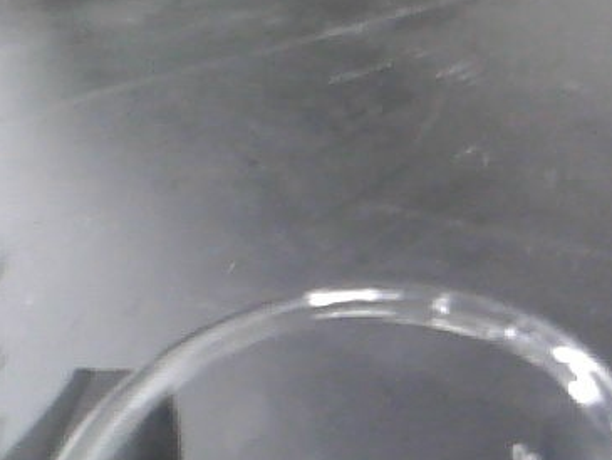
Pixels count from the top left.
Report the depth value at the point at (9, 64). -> 0.515m
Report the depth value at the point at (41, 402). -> 0.229m
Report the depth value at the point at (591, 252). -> 0.246m
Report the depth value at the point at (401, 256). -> 0.261m
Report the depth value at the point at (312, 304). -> 0.122m
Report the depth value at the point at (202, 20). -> 0.539m
